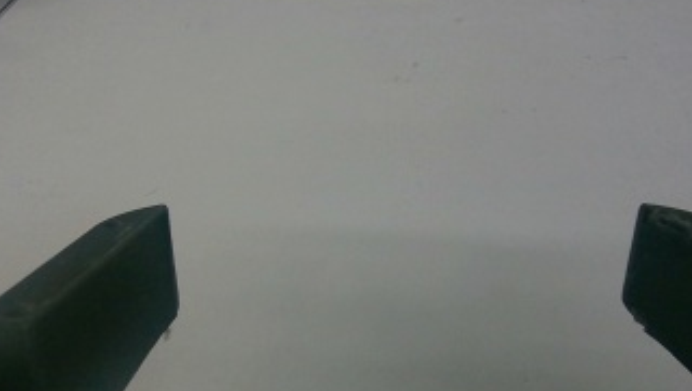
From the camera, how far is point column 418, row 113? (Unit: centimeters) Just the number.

20.3

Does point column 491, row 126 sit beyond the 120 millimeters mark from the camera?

yep

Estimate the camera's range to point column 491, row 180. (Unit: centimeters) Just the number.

17.6

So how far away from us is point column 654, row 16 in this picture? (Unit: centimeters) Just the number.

21.4

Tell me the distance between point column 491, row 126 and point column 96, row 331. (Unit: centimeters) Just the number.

16.4

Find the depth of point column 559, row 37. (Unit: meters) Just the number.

0.216

